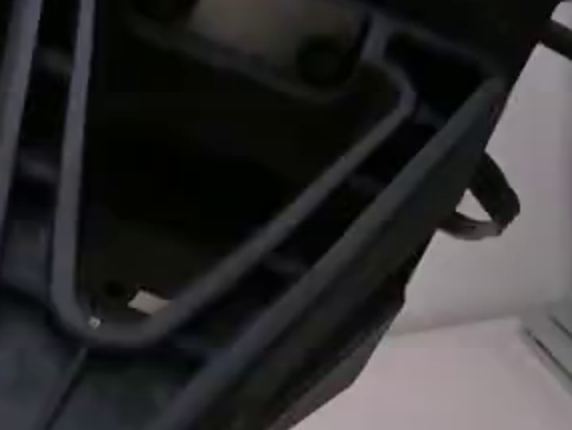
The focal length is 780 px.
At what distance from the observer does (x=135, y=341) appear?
2.46 inches

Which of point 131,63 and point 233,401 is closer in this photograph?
point 233,401

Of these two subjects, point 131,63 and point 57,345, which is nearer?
point 57,345

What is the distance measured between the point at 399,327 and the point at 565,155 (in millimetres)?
267

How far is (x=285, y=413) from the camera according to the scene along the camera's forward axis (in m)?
0.091

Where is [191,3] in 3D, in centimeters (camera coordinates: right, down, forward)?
(-1.2, -2.8, 10.6)

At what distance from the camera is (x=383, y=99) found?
100 millimetres

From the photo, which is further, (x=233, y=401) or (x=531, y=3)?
(x=531, y=3)

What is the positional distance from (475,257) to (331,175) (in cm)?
84.2

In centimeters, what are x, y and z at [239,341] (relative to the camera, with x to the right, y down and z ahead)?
(-0.4, 1.1, 6.8)

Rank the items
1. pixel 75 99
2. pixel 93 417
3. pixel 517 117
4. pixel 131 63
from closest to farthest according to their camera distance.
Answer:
1. pixel 93 417
2. pixel 75 99
3. pixel 131 63
4. pixel 517 117

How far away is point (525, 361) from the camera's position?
816 mm

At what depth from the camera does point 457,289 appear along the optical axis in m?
0.907

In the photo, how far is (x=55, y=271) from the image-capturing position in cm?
6.5

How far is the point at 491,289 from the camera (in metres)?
0.910

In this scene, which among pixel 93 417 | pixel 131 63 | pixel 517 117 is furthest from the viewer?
pixel 517 117

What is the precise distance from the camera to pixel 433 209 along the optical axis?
0.102 metres

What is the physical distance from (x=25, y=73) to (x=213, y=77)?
0.030m

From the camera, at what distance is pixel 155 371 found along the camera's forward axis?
0.064 meters

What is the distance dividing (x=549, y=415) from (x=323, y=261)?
0.707 metres

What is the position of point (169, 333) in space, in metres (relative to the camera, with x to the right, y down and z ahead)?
(-0.010, 0.010, 0.064)

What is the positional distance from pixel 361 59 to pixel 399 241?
24 mm
